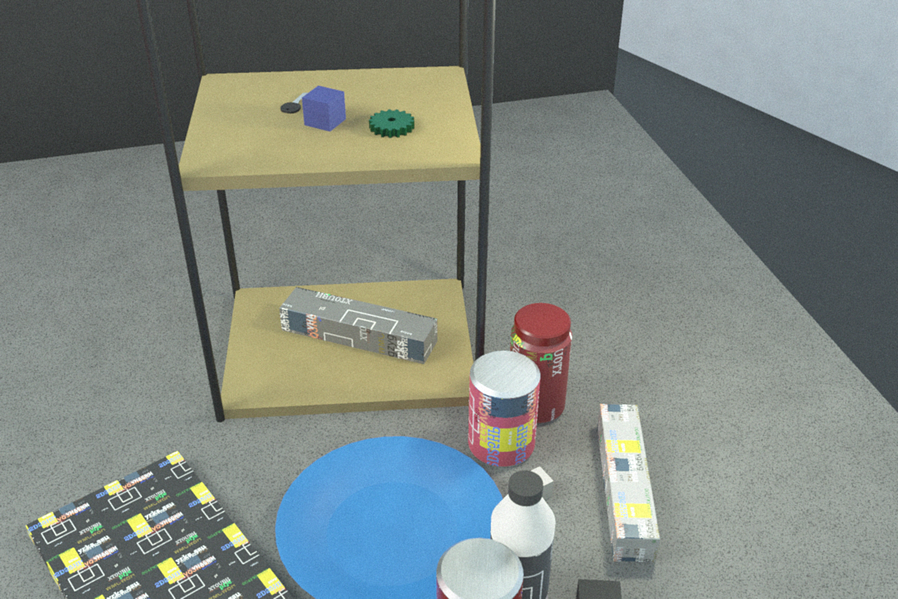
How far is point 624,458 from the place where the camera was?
3.466 ft

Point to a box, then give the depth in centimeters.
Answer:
[359, 325], 120.8 centimeters

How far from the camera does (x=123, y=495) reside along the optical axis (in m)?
1.039

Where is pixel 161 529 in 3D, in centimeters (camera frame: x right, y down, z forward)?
(-28.7, 23.0, 100.4)

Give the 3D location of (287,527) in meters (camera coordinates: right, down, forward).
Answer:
(-0.161, 0.228, 1.003)

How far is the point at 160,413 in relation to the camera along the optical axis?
1.160 m

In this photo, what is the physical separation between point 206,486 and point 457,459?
0.269 meters

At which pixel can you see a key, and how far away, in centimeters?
(292, 105), 107.4 centimeters

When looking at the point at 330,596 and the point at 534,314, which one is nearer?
the point at 330,596

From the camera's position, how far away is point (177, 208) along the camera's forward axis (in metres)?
0.974

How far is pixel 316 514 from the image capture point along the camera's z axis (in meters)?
1.030

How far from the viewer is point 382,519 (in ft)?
3.385

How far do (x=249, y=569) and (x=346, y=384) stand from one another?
0.275 meters

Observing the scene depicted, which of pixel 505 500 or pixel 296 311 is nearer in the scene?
pixel 505 500

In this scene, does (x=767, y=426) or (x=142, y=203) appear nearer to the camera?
(x=767, y=426)

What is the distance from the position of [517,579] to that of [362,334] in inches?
17.55

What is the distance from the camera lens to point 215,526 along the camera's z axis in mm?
1007

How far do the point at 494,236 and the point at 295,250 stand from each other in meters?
0.286

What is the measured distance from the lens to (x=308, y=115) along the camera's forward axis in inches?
40.72
